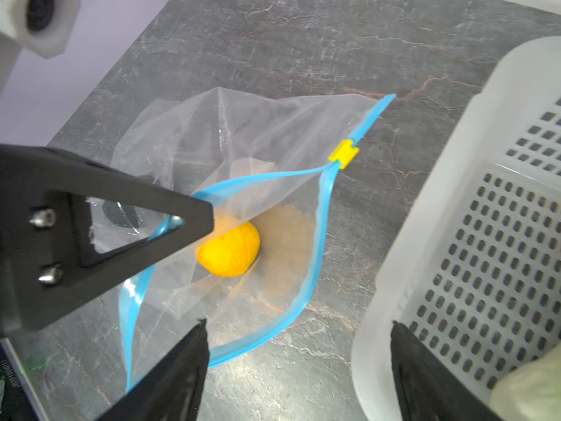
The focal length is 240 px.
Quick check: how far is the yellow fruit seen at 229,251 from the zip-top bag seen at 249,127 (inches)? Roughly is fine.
The distance is about 7 inches.
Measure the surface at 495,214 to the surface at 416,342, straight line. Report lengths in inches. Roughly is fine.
Estimated: 9 inches.
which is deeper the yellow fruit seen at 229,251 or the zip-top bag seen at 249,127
The zip-top bag, I'd say.
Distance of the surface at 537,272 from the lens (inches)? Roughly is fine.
Roughly 8 inches from the viewpoint.
